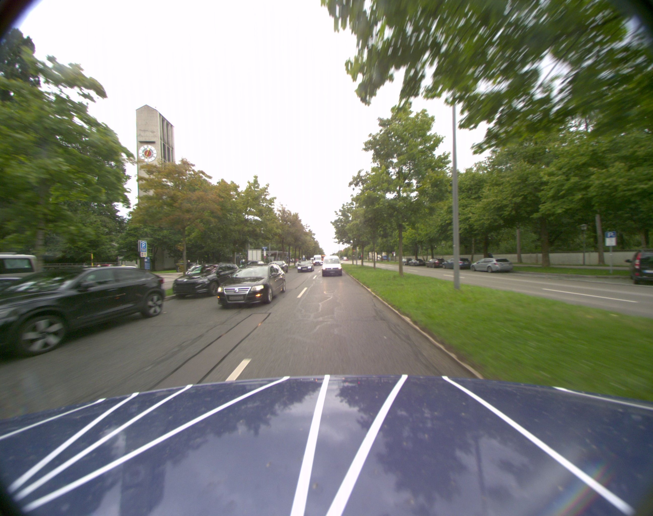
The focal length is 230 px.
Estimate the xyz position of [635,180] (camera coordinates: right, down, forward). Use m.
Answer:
(17.32, -4.52, 12.91)

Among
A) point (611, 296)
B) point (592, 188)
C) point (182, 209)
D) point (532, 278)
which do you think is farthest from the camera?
point (532, 278)

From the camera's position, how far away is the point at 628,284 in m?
13.1

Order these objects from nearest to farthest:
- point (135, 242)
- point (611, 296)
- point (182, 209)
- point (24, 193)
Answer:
point (24, 193) < point (611, 296) < point (182, 209) < point (135, 242)

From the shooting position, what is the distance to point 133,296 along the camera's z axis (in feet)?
20.7

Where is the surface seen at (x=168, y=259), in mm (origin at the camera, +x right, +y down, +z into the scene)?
(-35351, -203, 50757)

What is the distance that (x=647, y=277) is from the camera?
11.7m

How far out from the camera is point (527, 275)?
65.5 feet

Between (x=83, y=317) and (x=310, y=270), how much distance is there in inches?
928

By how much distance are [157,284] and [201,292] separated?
3055mm

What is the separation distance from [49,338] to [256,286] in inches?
181

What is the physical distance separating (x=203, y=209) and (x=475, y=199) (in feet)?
98.9

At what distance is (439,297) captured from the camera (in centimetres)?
745

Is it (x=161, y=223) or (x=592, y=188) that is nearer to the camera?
(x=161, y=223)

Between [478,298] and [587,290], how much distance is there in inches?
341

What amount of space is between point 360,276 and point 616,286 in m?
14.5

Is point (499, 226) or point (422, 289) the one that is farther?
point (499, 226)

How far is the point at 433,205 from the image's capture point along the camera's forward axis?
1294 centimetres

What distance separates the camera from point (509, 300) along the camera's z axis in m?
7.15

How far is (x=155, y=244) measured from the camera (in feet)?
133

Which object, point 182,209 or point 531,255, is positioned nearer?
point 182,209

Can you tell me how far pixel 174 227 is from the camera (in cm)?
1257

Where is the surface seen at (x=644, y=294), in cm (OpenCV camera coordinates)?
(1371, 148, 993)
